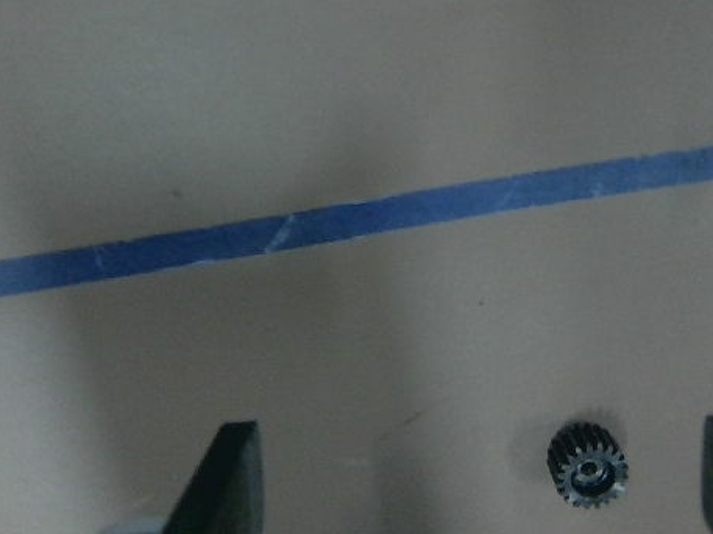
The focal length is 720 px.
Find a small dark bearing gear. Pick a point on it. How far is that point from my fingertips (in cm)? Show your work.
Where the fingertips would meet: pixel (476, 434), depth ≈ 16.0 cm
Small dark bearing gear: pixel (588, 467), depth ≈ 21.6 cm
Ahead = object depth − fingertip depth = 21.6 − 16.0 = 5.6 cm
Right of the fingertips ≈ 3.8 cm
Down from the fingertips ≈ 3.0 cm
Distance = √(ahead² + right² + down²) = √(5.6² + 3.8² + 3.0²) = 7.4 cm
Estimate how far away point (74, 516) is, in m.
0.21
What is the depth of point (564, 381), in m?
0.21
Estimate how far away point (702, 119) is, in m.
0.20
